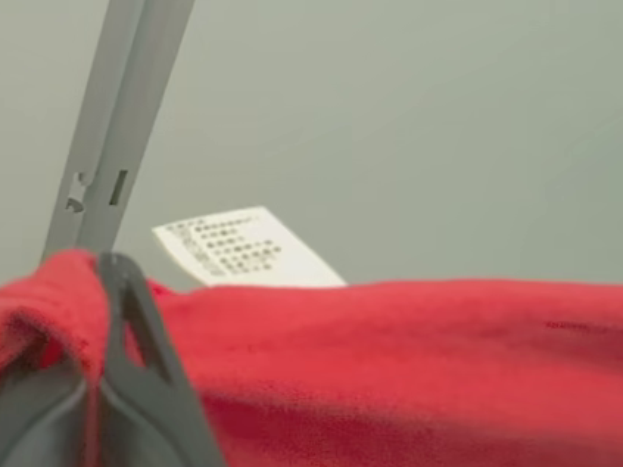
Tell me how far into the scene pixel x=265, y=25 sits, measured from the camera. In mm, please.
around 490 millimetres
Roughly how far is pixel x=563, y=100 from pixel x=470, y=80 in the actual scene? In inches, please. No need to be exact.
around 5 inches
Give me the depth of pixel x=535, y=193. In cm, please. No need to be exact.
around 76 centimetres
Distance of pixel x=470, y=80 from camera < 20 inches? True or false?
false
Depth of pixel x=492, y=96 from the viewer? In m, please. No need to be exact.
around 0.65 metres
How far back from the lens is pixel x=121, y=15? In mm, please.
around 424 millimetres
